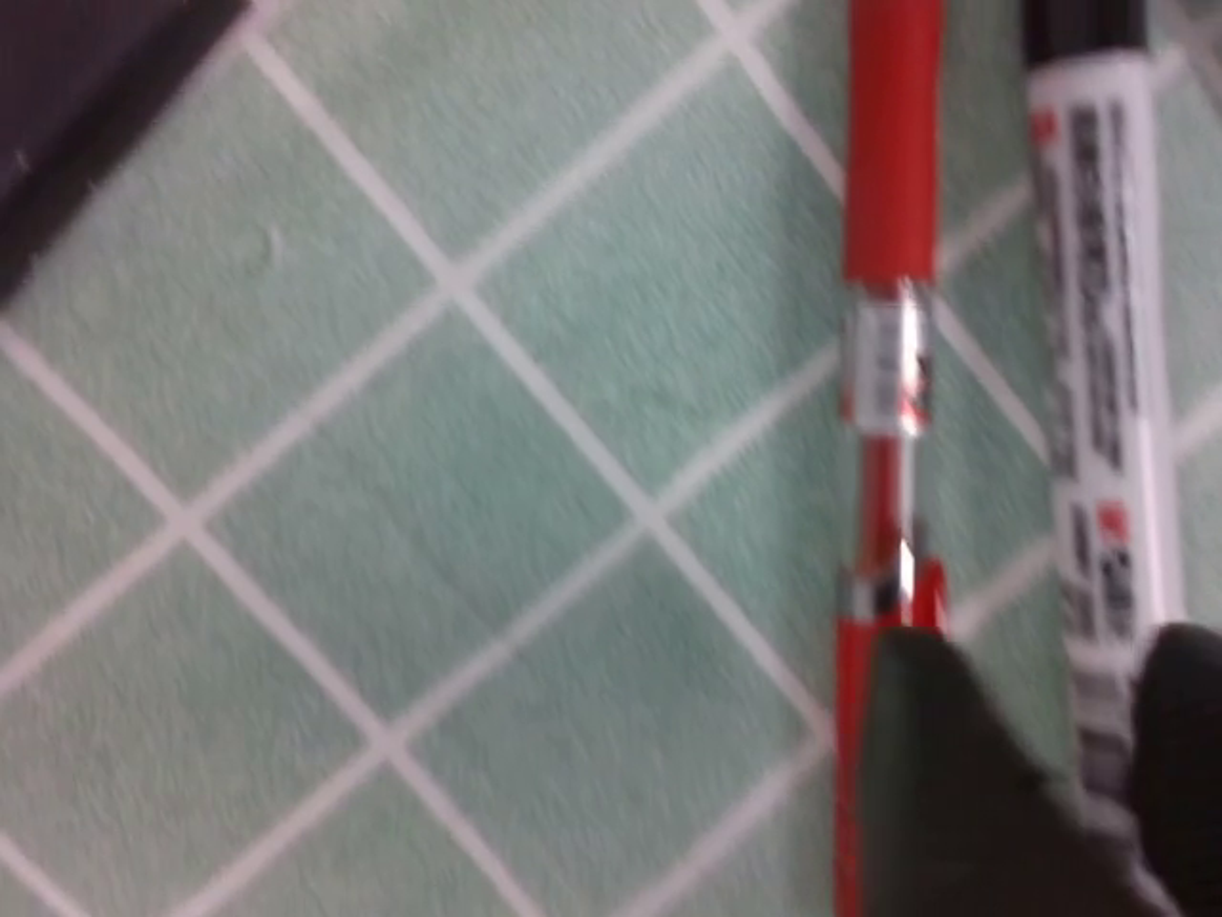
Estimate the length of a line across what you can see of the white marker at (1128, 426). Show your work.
True size ≈ 1.5 cm
Opposite edges: (1053, 431), (1173, 424)
Apparent size = sqrt((1173 - 1053)^2 + (431 - 424)^2) = 120 px
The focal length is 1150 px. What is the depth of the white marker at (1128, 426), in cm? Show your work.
Distance = focal length * true size / apparent size = 1150 * 1.5 / 120 = 14.4 cm
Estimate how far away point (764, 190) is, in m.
0.152
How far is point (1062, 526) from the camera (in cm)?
15.7
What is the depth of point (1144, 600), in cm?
14.7
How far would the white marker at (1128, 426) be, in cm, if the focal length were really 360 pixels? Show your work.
Distance = focal length * true size / apparent size = 360 * 1.5 / 120 = 4.5 cm
